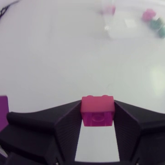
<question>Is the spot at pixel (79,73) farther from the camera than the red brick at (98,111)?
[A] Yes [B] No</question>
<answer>[A] Yes</answer>
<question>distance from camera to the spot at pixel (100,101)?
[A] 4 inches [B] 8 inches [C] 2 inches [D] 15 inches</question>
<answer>[A] 4 inches</answer>
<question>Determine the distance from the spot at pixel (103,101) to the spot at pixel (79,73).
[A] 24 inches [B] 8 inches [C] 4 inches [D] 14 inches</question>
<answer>[B] 8 inches</answer>
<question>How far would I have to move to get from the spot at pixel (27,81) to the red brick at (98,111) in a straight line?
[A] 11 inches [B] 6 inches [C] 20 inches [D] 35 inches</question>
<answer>[A] 11 inches</answer>
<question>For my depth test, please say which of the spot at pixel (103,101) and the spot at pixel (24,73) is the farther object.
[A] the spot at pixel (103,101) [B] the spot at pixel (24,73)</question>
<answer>[B] the spot at pixel (24,73)</answer>
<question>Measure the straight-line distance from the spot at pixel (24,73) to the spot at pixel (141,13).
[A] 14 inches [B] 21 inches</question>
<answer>[A] 14 inches</answer>
